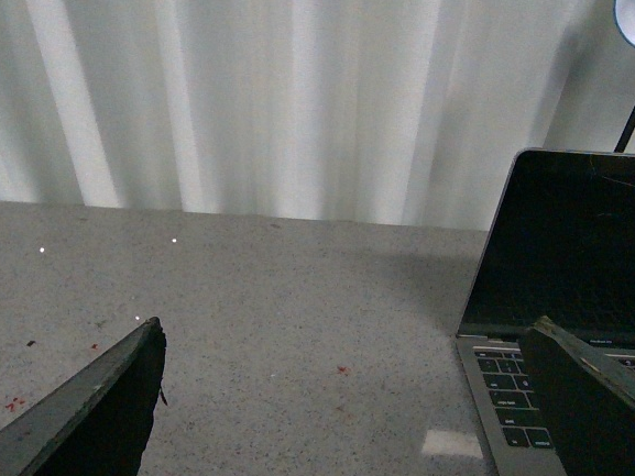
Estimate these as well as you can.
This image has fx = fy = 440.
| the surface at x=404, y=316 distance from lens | 18.9 in |
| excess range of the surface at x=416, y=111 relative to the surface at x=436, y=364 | 5.4 in |
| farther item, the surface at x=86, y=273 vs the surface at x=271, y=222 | the surface at x=271, y=222 |
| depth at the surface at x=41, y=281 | 19.5 in |
